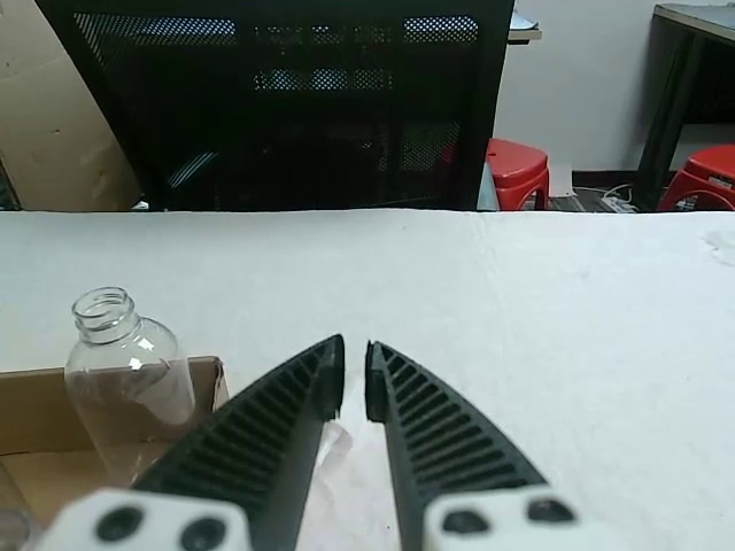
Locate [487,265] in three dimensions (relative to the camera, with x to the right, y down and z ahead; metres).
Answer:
(0.087, -0.008, 0.409)

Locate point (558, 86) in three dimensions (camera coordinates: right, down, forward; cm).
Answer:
(73.6, -76.9, 210.9)

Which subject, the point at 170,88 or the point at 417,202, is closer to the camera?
the point at 170,88

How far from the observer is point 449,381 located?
12.01 inches

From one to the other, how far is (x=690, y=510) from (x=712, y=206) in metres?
1.493

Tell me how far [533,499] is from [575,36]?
2.270m

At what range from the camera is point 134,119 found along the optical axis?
23.94 inches

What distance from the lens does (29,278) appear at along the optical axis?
0.399 metres

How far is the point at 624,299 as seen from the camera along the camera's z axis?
0.374 m

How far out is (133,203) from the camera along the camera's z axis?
1.589m

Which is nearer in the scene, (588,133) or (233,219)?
(233,219)

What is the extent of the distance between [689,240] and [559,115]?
75.86 inches

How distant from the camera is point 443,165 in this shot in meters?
0.636

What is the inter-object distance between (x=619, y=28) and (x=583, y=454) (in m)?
2.170

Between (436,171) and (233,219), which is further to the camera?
(436,171)

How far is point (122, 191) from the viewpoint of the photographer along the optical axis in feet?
5.030

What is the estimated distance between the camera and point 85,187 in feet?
4.402
